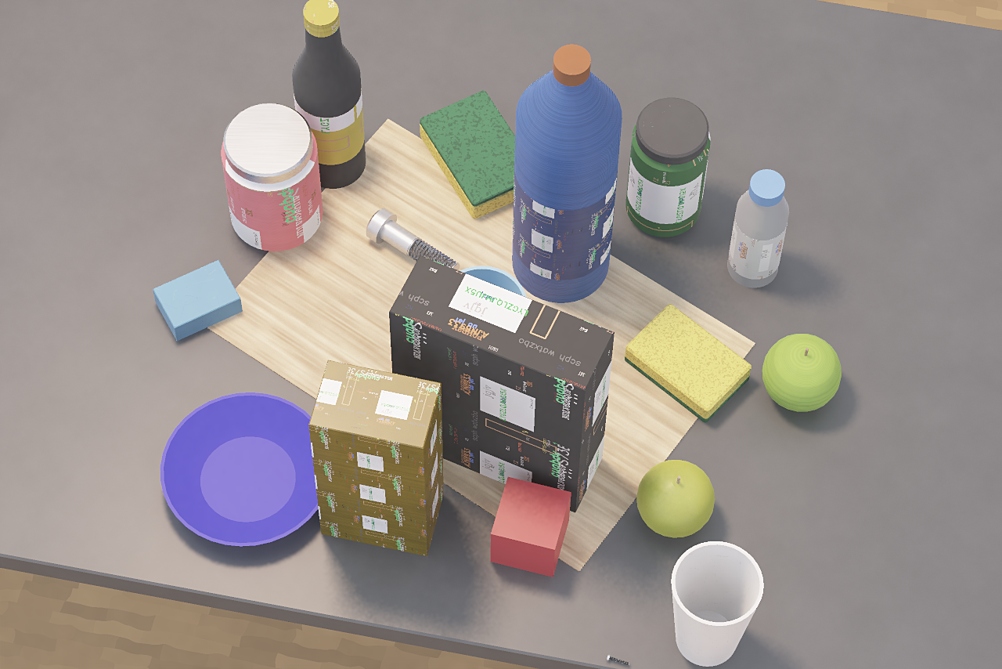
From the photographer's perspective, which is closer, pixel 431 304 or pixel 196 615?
pixel 431 304

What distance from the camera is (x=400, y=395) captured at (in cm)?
206.1

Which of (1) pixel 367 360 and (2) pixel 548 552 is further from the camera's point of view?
(1) pixel 367 360

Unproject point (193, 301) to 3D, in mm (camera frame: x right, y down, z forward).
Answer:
(-272, -29, 2306)

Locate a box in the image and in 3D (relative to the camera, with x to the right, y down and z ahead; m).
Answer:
(506, 377), at (0.004, 0.034, 2.080)

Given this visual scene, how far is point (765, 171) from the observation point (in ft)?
7.37

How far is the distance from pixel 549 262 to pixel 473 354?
23.0 centimetres

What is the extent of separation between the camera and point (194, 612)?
114.14 inches

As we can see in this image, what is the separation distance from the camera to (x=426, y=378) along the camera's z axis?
7.035ft

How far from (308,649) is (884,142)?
2.945 ft

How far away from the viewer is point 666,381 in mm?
2275

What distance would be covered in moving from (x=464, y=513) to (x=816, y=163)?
1.588 ft

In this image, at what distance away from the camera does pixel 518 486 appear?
86.01 inches

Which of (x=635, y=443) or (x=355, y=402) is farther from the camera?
(x=635, y=443)

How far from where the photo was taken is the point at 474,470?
2.25m

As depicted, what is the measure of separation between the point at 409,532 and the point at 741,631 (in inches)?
11.41

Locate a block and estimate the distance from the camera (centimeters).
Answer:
(197, 300), 230.6 centimeters

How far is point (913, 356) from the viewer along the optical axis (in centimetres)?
231.4

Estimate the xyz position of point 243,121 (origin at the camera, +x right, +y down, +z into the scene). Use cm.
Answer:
(-22.5, -18.6, 227.8)
